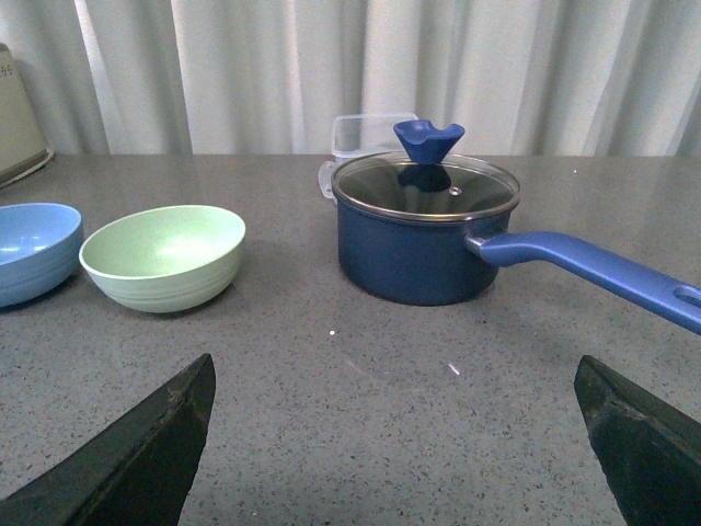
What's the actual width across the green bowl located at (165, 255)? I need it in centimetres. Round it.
About 12 centimetres.
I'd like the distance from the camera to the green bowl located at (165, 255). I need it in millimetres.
About 435 millimetres.
